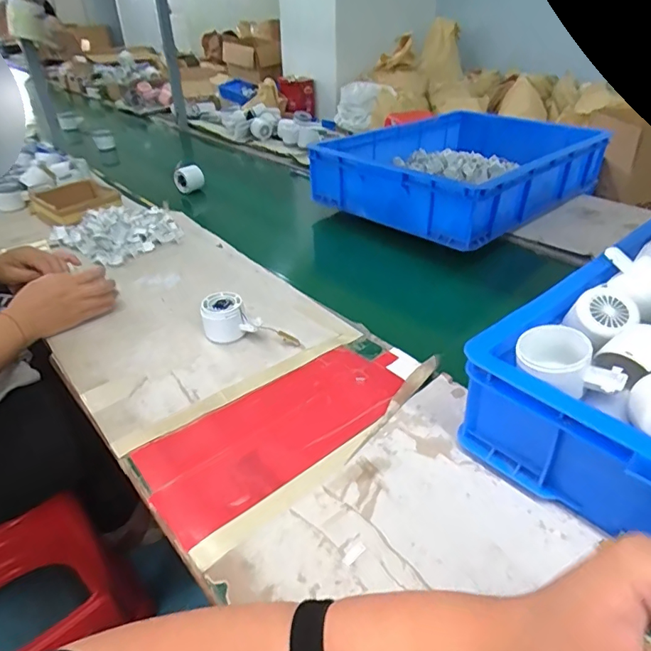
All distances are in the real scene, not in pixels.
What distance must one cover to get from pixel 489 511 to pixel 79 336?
595 millimetres

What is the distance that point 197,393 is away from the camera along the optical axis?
59.5 cm

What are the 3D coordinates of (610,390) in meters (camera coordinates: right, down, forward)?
(0.227, 0.052, 0.391)

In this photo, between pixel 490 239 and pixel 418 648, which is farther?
pixel 490 239

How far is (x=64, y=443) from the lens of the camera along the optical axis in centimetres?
71.6

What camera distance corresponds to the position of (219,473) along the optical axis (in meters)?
0.486

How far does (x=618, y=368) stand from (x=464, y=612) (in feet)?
0.817

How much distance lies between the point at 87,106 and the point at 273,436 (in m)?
2.144

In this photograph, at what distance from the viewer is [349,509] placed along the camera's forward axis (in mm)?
451

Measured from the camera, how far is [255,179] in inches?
52.64

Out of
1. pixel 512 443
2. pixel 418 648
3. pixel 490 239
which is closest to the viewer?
pixel 418 648

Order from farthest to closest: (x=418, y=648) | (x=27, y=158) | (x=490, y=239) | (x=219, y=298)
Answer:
(x=27, y=158)
(x=490, y=239)
(x=219, y=298)
(x=418, y=648)

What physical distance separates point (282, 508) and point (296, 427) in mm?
101

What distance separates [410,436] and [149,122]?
1.896m

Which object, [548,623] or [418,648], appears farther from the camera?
[418,648]

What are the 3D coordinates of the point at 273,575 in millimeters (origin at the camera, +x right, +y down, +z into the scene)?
(-42, 204, 400)

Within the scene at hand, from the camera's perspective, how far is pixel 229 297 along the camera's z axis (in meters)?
0.675

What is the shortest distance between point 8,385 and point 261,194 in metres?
0.837

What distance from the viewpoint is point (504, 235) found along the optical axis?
0.891m

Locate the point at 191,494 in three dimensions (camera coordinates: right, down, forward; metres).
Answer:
(-0.128, 0.161, 0.468)

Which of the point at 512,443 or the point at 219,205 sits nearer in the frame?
the point at 512,443

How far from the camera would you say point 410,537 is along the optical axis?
425mm

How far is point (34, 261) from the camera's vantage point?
2.643 ft
